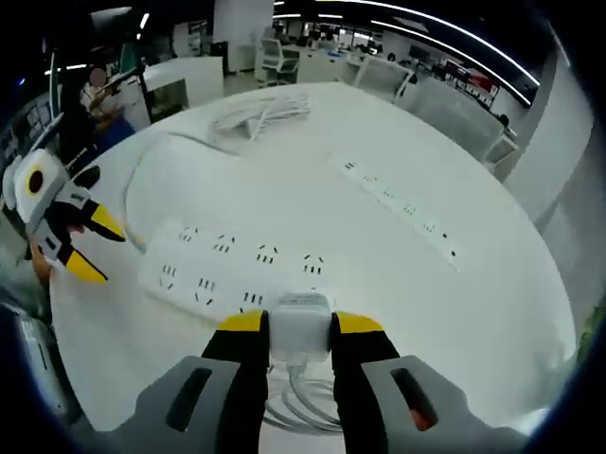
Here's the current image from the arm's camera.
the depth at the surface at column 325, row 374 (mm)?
152 mm
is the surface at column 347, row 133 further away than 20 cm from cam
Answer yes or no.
Yes
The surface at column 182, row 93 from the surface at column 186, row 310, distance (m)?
2.115 m
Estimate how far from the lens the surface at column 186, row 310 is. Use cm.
17.1 cm
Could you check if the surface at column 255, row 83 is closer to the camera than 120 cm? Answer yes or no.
No
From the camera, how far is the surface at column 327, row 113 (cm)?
47.6 cm
